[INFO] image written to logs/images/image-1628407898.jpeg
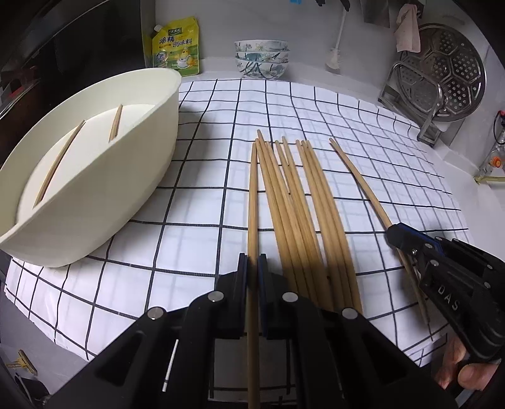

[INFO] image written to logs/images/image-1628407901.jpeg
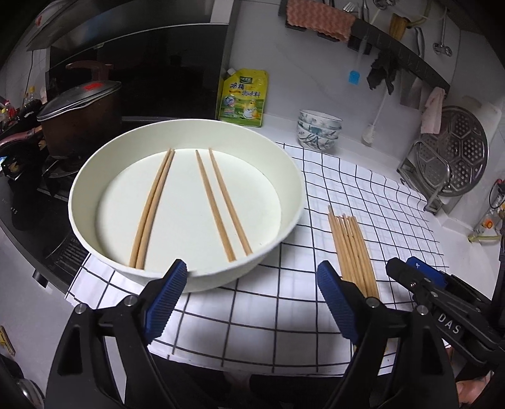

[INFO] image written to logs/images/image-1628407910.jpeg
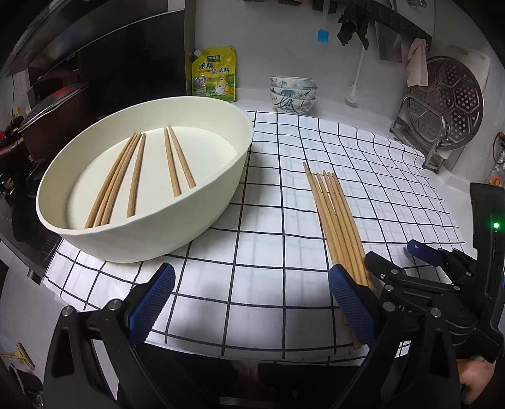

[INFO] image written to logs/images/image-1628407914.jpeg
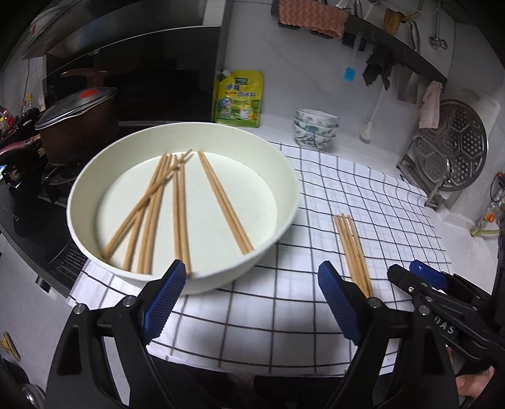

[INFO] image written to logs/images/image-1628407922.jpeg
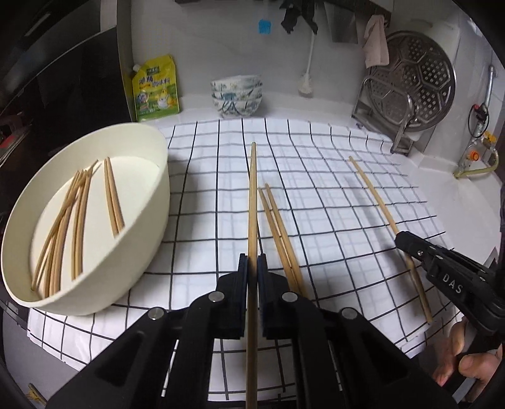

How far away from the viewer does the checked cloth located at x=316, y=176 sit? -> roughly 29.1 centimeters
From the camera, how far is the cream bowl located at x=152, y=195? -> roughly 13.7 centimeters
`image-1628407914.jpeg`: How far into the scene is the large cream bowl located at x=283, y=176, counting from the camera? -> roughly 25.5 centimeters
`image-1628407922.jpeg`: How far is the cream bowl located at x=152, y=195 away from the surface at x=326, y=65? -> roughly 56.7 centimeters
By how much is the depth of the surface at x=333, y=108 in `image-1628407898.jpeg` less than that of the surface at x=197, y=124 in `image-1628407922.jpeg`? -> 5.3 centimeters
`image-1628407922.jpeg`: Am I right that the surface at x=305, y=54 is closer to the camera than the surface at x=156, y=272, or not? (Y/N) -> N
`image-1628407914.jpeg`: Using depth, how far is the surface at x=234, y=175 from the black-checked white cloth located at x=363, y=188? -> roughly 29.8 centimeters
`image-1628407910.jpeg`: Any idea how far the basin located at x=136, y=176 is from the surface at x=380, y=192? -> roughly 36.5 centimeters
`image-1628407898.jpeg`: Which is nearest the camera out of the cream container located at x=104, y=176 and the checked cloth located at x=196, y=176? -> the cream container
